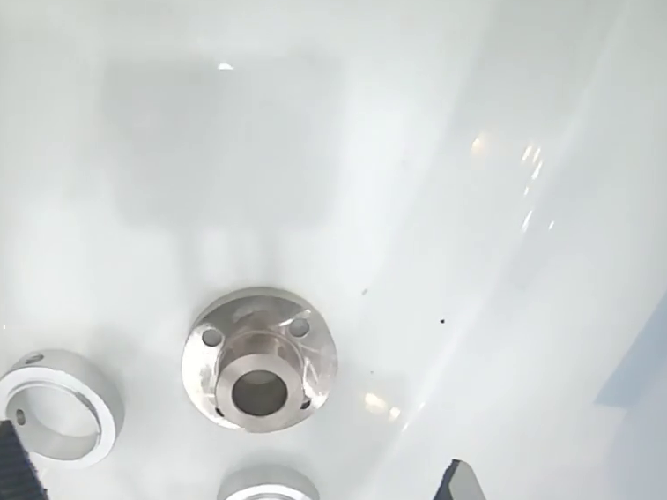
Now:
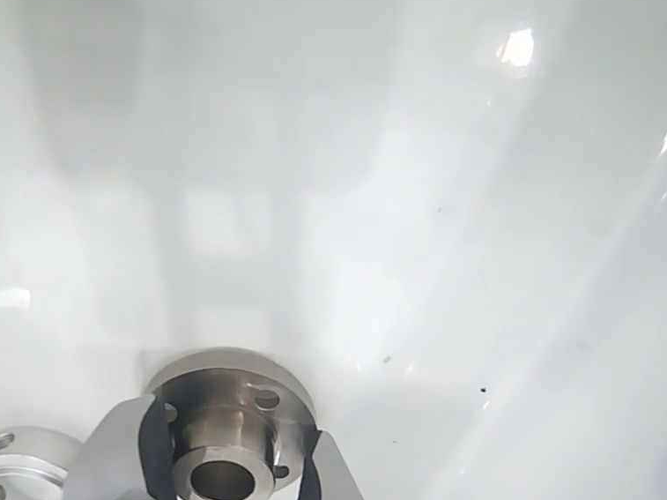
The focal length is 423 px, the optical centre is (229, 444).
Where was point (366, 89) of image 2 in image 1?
[353, 69]
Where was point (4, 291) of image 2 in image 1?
[60, 215]
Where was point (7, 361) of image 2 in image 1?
[50, 282]
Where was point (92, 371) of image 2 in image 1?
[122, 294]
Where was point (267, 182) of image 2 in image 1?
[279, 134]
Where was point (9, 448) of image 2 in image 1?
[41, 364]
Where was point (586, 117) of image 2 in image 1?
[509, 97]
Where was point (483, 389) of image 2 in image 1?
[442, 320]
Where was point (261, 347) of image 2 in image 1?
[266, 276]
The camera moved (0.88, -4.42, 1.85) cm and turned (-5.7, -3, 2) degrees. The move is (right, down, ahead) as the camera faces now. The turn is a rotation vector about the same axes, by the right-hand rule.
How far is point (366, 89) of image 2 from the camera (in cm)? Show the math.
Match in image 1: (353, 69)
Lens distortion: too large to triangulate
Depth by eye ≈ 7.6 cm
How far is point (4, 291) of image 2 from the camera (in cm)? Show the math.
Match in image 1: (60, 215)
Lens distortion: small
Corrected for the turn = (60, 215) rotated by (5.7, 3, -2) degrees = (67, 169)
Disparity in y = 169 - 291 = -122 px
Pixels from centre = 169 - 444 = -275 px
Depth = (focal length * move down - pixels from centre * move ahead) / disparity = (423 * (-4.42) - (-275) * 1.85) / (-122) = (-1869.66 - (-508.75)) / (-122) = -1360.91 / (-122) = 11.2 cm
